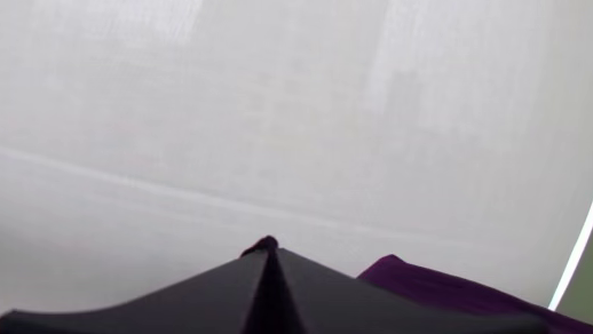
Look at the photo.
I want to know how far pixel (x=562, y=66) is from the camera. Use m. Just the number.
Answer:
0.478
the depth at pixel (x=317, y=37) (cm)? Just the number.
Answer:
39.8
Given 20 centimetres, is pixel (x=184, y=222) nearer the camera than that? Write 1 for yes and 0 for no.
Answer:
0
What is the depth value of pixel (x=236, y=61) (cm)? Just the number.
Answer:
38.7
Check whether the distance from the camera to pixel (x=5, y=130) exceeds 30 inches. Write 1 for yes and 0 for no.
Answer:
0
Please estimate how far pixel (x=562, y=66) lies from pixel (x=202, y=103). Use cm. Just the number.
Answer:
51.1
